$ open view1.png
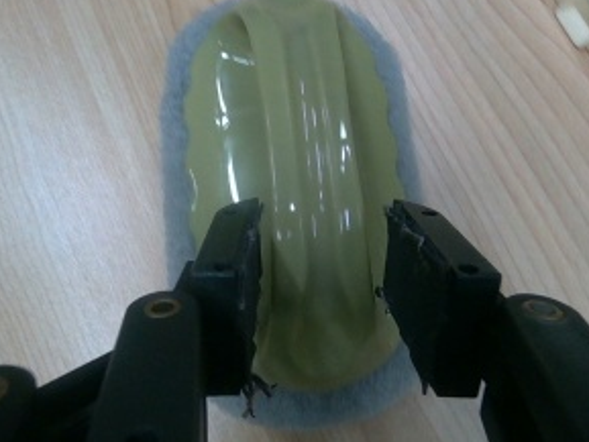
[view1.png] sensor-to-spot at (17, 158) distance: 0.15 meters
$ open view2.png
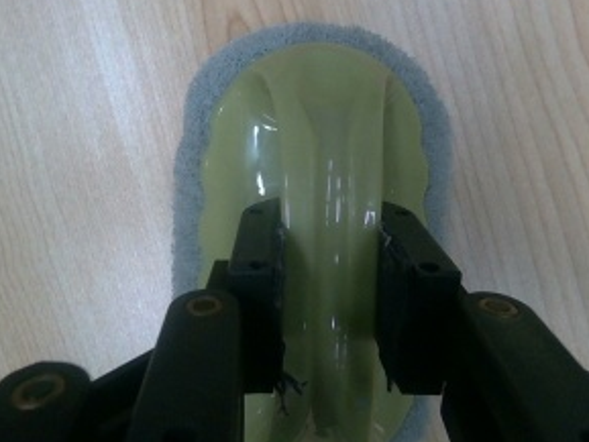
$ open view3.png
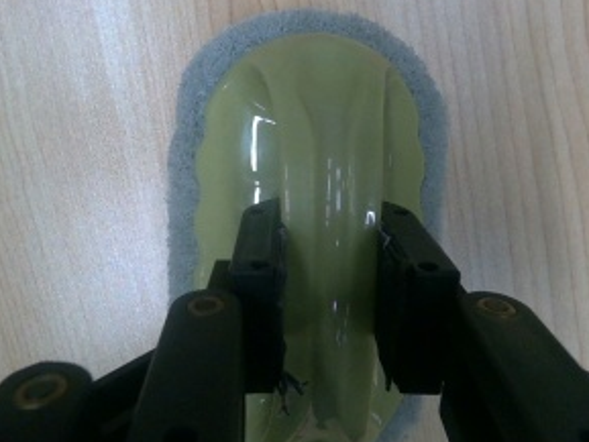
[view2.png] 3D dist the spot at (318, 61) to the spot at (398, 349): 0.06 meters
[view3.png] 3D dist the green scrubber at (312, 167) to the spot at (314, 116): 0.01 meters
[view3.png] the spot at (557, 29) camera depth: 0.15 meters
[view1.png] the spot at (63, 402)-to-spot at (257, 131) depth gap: 0.03 meters
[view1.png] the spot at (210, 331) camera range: 0.08 meters
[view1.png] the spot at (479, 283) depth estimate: 0.07 meters
